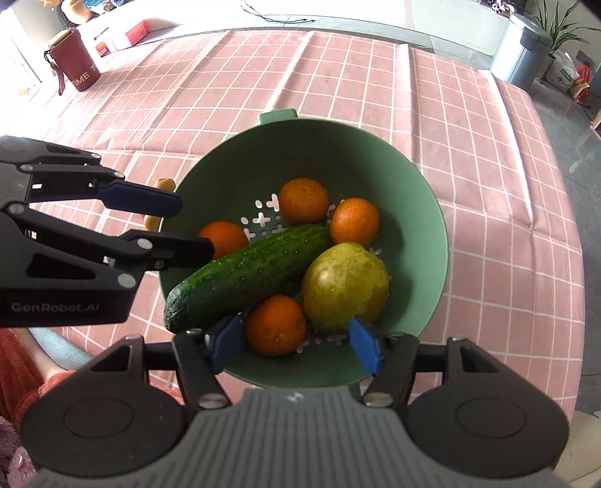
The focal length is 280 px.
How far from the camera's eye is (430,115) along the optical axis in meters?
0.31

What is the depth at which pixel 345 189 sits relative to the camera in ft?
0.78

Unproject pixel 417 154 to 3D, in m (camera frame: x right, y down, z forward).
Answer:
(0.135, -0.110, 0.280)

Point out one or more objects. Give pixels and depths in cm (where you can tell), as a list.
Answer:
- creased pink checked cloth [469, 150]: 28.4 cm
- dark red cup [76, 60]
- green colander [424, 233]: 18.7 cm

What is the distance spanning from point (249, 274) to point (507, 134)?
399mm

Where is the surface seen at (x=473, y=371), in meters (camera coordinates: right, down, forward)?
(0.054, 0.036, 0.067)

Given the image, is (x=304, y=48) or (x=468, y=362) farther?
(x=304, y=48)

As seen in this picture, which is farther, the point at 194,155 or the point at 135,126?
the point at 135,126

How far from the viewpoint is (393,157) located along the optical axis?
193 mm

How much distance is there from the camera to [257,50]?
382mm

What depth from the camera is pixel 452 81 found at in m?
0.34

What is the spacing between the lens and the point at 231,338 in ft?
0.37

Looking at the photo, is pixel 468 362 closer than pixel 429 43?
Yes

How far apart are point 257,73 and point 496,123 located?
0.36 m

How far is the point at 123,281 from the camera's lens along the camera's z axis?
0.08 meters

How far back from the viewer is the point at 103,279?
0.07 m

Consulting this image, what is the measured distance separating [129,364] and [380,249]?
20.8 cm

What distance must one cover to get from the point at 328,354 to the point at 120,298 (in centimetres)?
14.1
